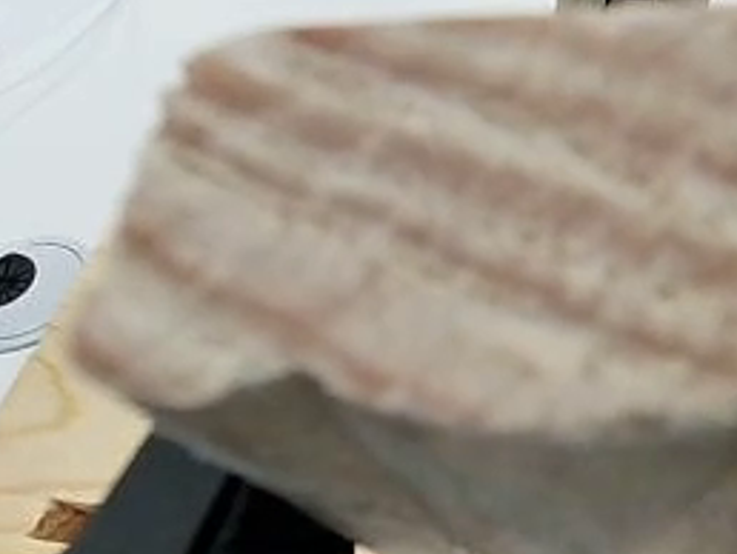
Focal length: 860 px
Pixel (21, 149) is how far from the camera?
448 mm
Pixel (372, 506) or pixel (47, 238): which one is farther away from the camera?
pixel (47, 238)
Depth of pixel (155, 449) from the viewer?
74 mm
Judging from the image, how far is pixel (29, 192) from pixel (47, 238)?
37 mm
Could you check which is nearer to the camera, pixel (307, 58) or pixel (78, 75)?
pixel (307, 58)
